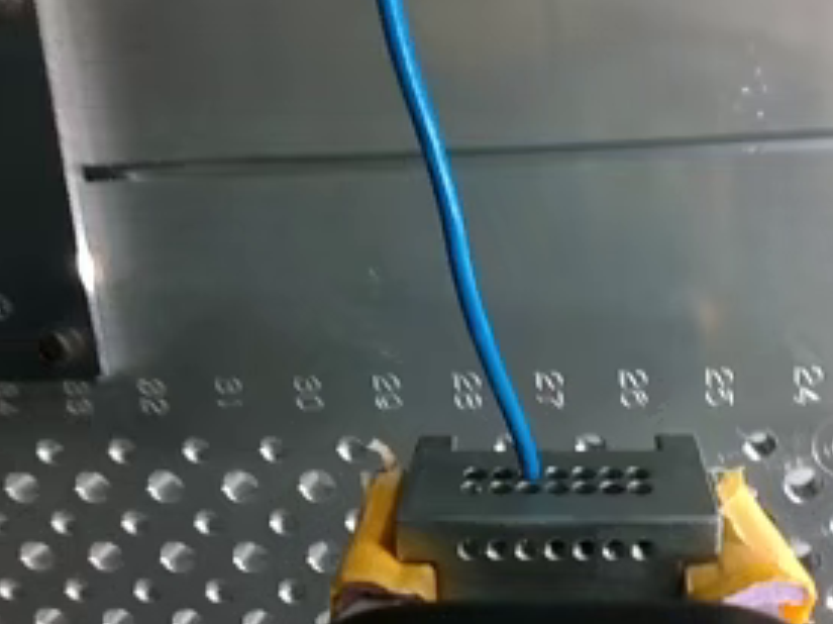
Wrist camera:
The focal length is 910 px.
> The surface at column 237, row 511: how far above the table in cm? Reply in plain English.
It's 0.0 cm up.
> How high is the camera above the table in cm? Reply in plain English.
It's 20.7 cm up.
